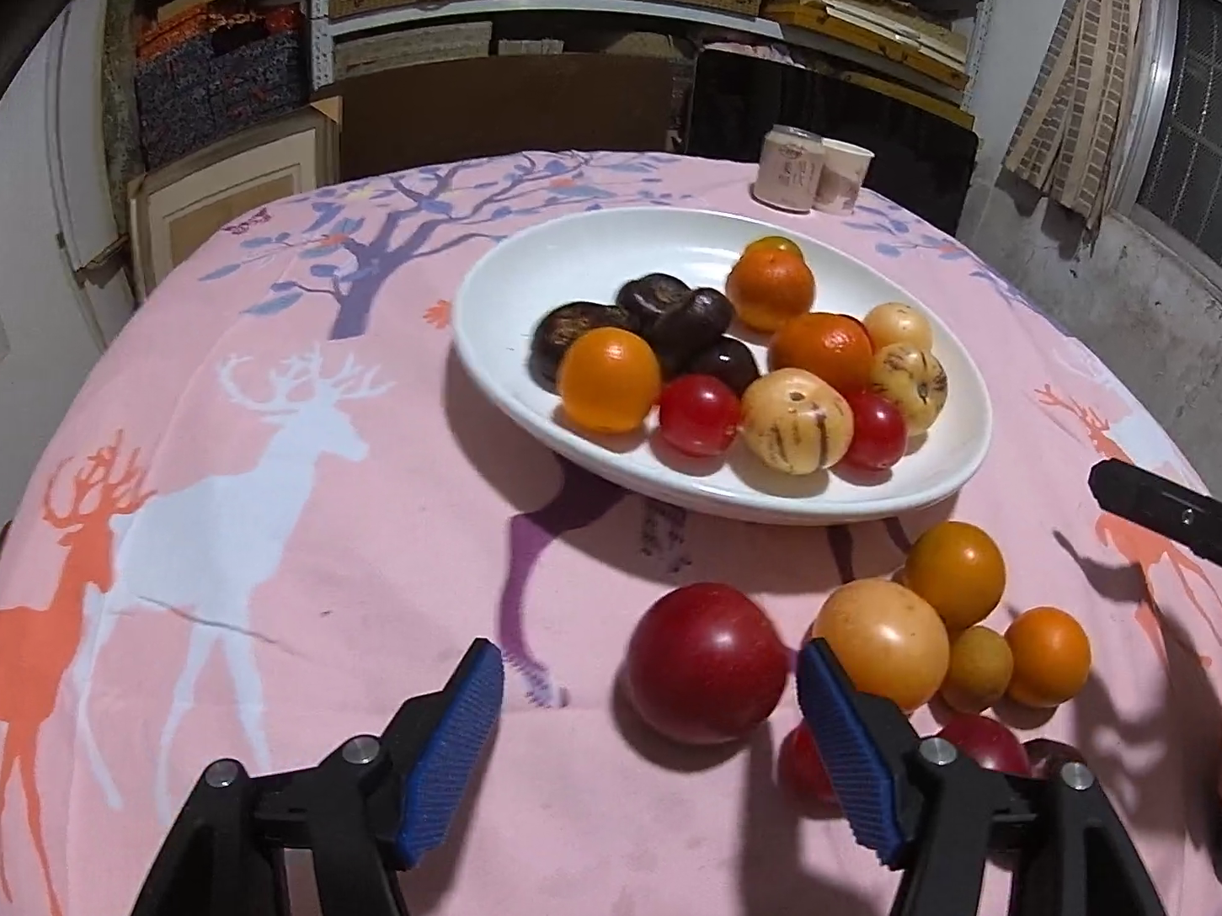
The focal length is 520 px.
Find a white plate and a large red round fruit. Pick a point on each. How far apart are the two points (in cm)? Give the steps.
White plate: pixel (578, 257), depth: about 26.9 cm
Large red round fruit: pixel (705, 652), depth: about 11.4 cm
Gap in the image plane: about 18.8 cm
Depth gap = 26.9 - 11.4 = 15.5 cm
Distance = sqrt(gap in the image plane^2 + depth gap^2) = sqrt(18.8^2 + 15.5^2) = 24.4 cm
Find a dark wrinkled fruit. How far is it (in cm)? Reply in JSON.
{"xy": [569, 322], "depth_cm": 19.9}
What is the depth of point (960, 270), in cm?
41.1
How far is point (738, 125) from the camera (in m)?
1.031
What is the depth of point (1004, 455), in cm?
23.2
